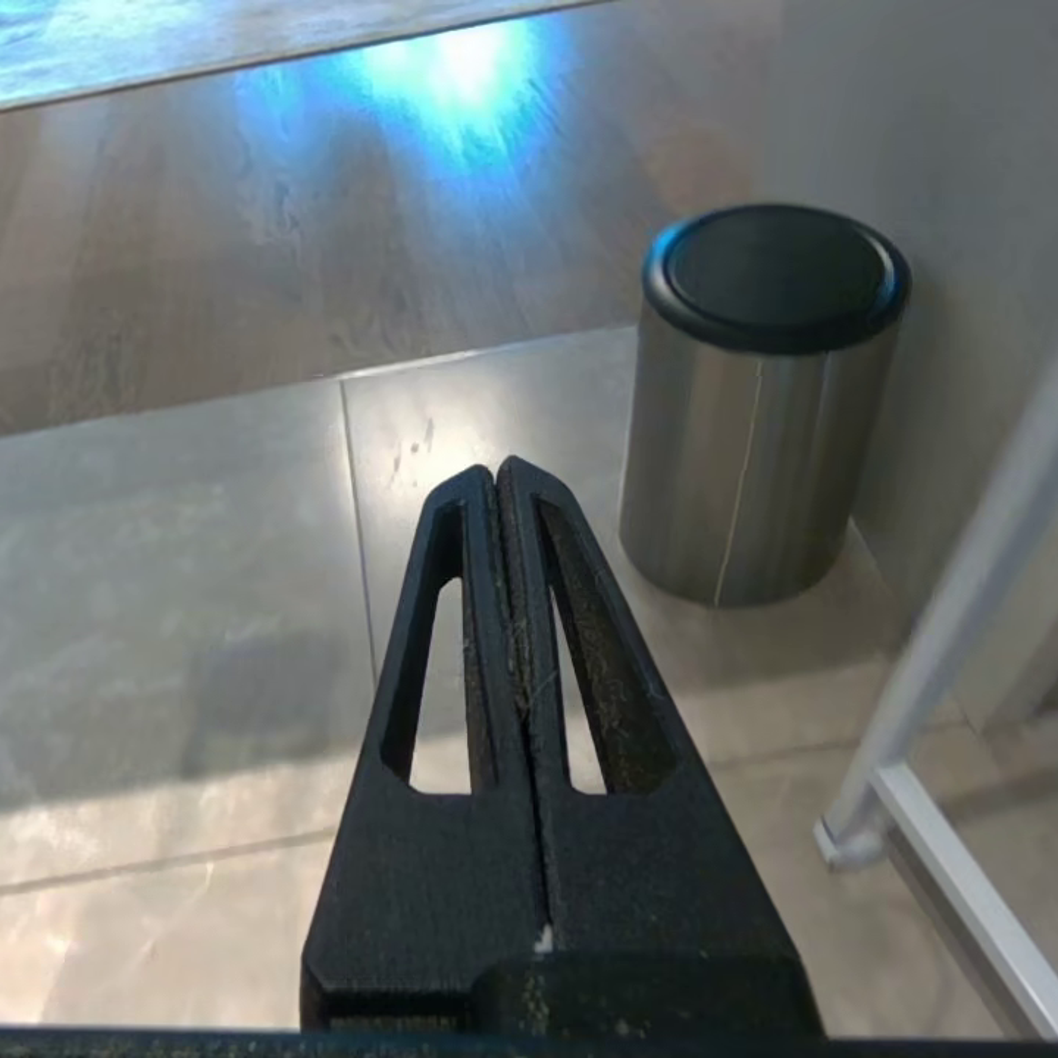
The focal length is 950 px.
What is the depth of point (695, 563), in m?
0.88
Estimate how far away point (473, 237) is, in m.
1.35
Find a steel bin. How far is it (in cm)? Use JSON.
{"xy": [754, 404], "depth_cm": 73.3}
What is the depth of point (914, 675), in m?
0.55
